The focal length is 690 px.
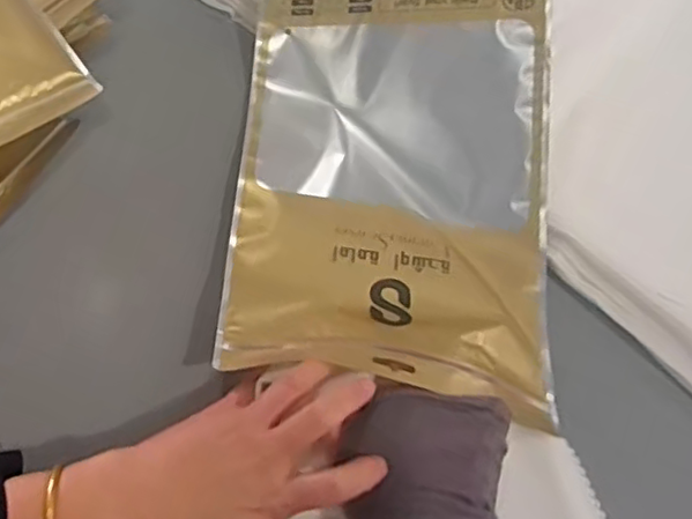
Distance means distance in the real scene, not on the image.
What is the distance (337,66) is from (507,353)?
26.9 centimetres

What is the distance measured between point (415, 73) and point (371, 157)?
0.267ft

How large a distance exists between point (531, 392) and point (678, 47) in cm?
36.4

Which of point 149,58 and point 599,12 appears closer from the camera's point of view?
point 149,58

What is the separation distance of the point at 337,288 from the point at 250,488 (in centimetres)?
16.2

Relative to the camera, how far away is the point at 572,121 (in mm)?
631

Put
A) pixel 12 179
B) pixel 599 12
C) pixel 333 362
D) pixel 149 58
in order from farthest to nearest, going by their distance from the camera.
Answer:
pixel 599 12
pixel 149 58
pixel 12 179
pixel 333 362

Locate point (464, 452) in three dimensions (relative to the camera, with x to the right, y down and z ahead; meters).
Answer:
(0.065, 0.110, 0.463)

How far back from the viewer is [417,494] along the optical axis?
1.491 feet

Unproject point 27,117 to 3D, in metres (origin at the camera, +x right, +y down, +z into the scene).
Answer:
(-0.267, -0.117, 0.536)

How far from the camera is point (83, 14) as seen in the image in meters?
0.603

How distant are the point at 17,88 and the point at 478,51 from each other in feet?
1.269

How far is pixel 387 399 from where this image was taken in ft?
1.587

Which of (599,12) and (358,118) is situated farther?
(599,12)

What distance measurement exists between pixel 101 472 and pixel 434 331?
244 millimetres

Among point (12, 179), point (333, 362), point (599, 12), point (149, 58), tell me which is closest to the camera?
point (333, 362)

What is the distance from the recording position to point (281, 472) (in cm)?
43.3

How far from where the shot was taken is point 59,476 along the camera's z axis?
0.402m

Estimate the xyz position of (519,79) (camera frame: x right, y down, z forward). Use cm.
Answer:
(13.3, -14.5, 56.7)

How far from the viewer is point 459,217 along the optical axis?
59.5 cm

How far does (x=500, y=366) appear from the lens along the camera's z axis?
52.5 centimetres

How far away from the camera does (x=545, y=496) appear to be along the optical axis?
0.505m

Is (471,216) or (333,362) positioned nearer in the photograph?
(333,362)
